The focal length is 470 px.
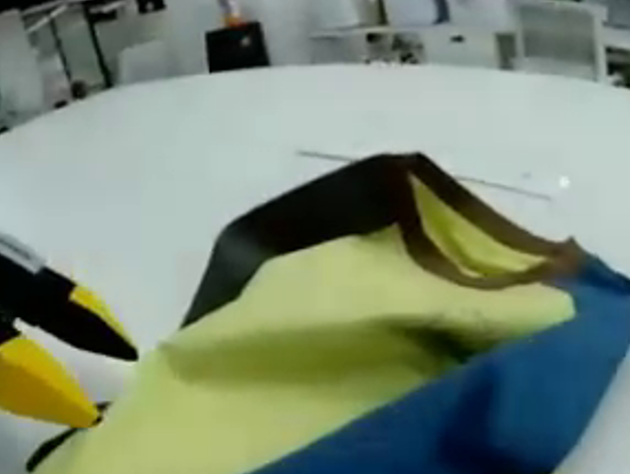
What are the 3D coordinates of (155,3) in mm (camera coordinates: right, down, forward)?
(-1175, -1937, 3311)

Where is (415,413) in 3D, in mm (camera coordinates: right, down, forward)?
(33, 53, 138)

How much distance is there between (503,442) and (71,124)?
121.5cm

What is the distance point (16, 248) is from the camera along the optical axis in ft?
0.661

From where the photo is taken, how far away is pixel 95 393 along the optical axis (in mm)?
215

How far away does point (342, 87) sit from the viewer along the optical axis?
0.821m

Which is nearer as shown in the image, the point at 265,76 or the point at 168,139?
the point at 168,139

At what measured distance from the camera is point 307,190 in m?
0.304

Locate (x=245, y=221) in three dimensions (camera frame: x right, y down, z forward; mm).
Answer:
(-42, -9, 285)

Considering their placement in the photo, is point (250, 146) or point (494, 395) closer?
point (494, 395)

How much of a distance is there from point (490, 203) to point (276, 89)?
63.8cm

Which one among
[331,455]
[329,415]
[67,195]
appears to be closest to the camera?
[331,455]

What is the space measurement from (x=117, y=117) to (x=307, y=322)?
96.9cm

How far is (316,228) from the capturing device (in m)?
0.298

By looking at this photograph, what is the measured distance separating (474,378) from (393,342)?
0.046 m

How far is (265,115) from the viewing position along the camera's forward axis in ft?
2.345

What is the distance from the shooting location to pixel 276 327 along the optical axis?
18.6cm

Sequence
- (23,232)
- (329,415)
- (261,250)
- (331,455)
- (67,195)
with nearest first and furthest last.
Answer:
(331,455) < (329,415) < (261,250) < (23,232) < (67,195)

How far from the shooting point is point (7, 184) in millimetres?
694

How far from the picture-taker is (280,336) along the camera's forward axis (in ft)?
0.604

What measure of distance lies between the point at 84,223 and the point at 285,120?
0.335 metres

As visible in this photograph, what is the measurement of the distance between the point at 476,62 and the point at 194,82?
1.462 m

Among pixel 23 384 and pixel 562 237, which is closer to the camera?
pixel 23 384
